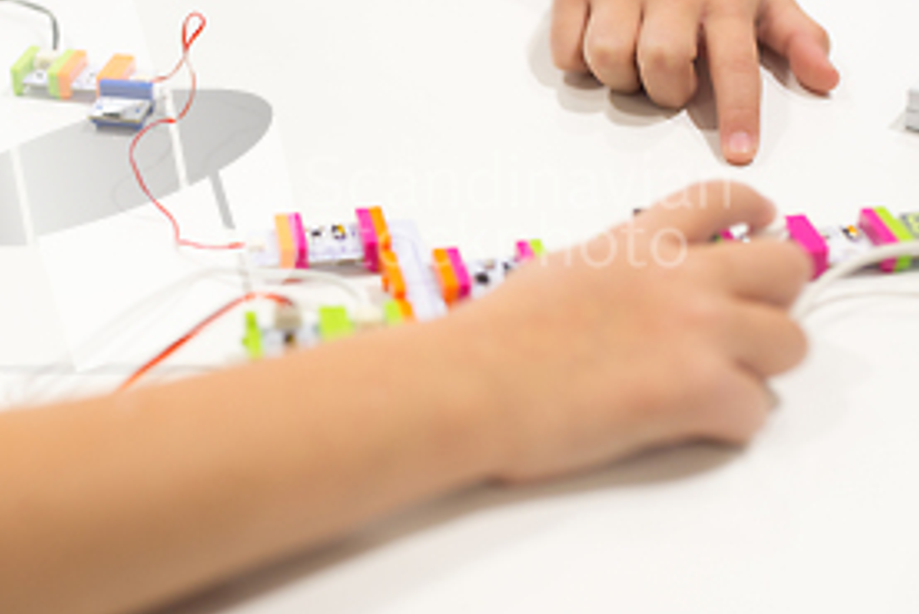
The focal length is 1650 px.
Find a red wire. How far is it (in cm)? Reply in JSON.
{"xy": [174, 121], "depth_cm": 40.1}
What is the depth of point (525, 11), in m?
0.44
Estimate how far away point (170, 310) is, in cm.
34.3
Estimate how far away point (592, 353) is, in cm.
31.1
